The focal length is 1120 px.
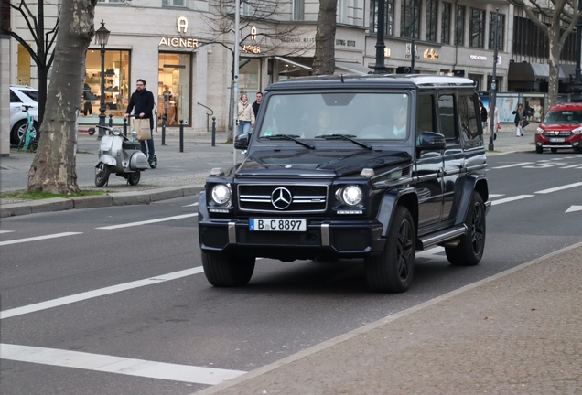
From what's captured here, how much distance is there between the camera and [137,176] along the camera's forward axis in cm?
2103

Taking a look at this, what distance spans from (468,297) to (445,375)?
9.07 ft

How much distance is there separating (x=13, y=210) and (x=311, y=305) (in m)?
8.87

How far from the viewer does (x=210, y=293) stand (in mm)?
9594

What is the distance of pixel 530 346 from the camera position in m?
6.78

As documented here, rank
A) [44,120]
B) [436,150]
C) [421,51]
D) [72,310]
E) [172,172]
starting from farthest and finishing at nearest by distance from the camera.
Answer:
1. [421,51]
2. [172,172]
3. [44,120]
4. [436,150]
5. [72,310]

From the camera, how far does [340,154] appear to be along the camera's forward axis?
979cm

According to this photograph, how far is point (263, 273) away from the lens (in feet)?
35.7

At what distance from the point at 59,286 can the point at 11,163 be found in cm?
1661

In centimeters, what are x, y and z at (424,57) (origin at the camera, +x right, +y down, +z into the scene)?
(809, -853, 6806)

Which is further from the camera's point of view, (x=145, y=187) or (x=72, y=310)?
(x=145, y=187)

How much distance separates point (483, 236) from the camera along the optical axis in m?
11.8

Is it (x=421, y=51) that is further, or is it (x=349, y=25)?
(x=421, y=51)

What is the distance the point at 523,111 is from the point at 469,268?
5299 centimetres

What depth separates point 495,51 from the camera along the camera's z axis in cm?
4412

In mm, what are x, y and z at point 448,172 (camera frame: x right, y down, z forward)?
(1529, -244, 10859)

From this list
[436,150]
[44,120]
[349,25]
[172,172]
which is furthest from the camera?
[349,25]

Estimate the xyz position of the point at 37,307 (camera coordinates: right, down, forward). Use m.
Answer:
(-1.98, 0.86, 8.74)

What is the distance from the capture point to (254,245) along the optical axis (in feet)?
30.0

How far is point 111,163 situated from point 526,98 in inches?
1831

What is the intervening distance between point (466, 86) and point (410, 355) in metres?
5.66

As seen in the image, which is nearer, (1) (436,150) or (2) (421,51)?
(1) (436,150)

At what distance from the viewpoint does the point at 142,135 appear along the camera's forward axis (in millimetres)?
24156
